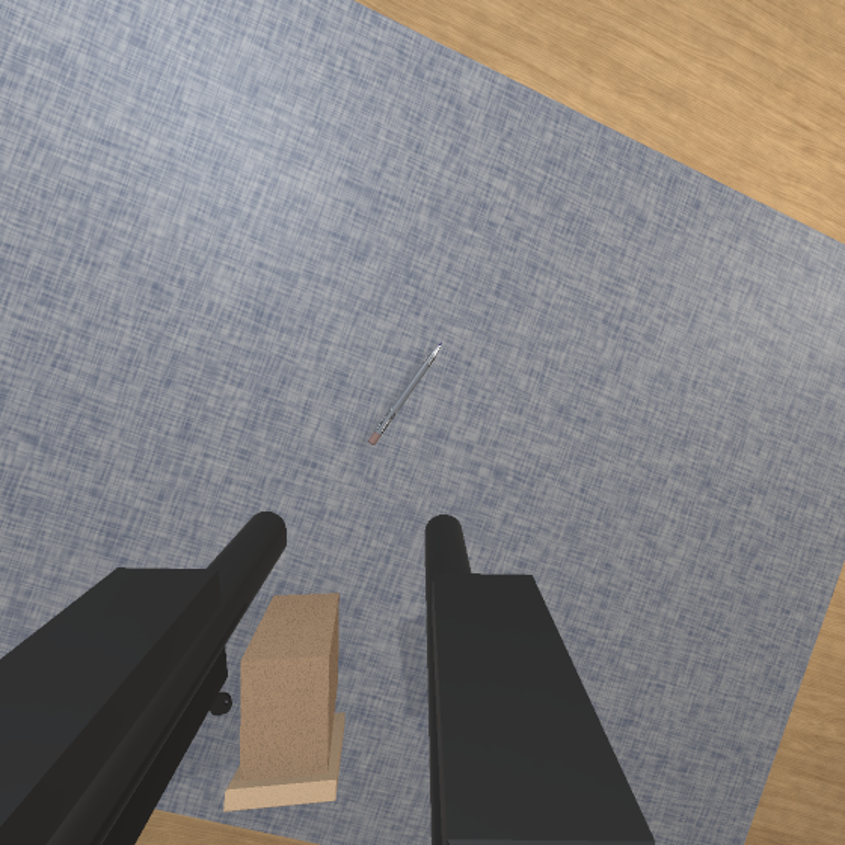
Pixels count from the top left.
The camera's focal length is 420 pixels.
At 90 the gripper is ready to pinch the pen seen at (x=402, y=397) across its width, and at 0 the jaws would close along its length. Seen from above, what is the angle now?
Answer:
56 degrees
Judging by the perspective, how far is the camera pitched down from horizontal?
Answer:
82 degrees
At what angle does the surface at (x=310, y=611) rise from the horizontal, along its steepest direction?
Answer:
90 degrees
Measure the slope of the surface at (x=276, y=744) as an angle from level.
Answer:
0 degrees
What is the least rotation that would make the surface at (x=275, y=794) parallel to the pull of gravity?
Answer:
72 degrees
